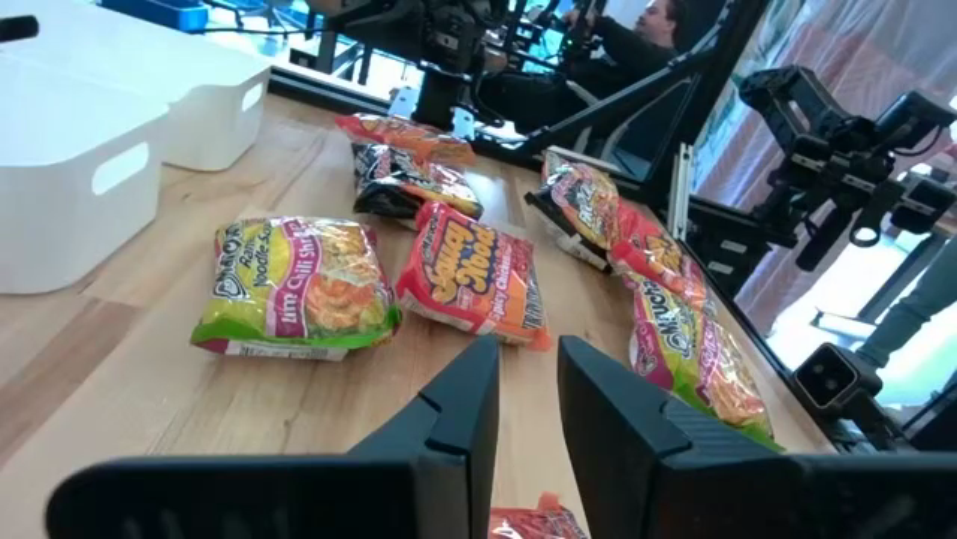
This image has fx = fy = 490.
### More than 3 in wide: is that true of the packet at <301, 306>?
yes

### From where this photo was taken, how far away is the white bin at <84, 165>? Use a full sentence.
The white bin at <84, 165> sits 24.8 cm from the camera.

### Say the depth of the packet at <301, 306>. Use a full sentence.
In this image, the depth of the packet at <301, 306> is roughly 27.4 cm.

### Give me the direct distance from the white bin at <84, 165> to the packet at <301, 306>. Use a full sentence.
The 3D distance between the white bin at <84, 165> and the packet at <301, 306> comes to 13.0 cm.

